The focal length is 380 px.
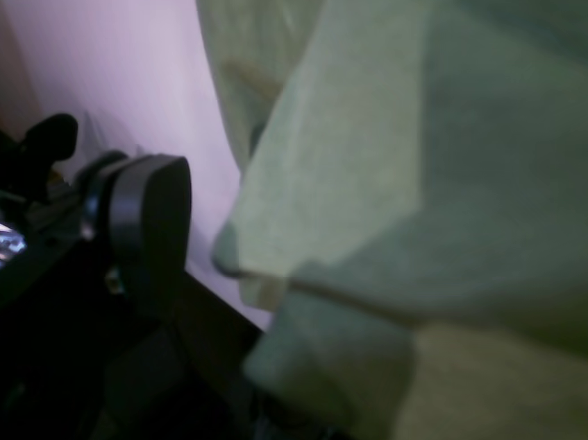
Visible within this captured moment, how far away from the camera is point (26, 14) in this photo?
0.292 m

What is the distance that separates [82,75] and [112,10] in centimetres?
9.6

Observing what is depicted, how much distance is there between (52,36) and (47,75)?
6.1 cm

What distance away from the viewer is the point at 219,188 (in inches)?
8.70

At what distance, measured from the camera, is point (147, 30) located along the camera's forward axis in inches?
7.45

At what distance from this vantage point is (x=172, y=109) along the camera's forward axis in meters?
0.212

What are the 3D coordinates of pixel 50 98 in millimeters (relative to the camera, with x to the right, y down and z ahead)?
(-236, -118, 360)

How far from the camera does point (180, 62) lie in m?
0.183

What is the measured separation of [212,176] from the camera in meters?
0.219

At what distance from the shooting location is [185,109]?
20.3 centimetres

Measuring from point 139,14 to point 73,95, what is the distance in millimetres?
164

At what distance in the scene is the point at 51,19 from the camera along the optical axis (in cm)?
26.3

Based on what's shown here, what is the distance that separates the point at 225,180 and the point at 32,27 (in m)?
0.234

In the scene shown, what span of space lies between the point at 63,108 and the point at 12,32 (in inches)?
3.32

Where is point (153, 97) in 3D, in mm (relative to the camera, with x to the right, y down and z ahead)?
(-83, -72, 221)

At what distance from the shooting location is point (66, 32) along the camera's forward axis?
0.842 feet

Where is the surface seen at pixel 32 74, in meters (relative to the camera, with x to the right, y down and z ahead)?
(-0.254, -0.142, 0.361)
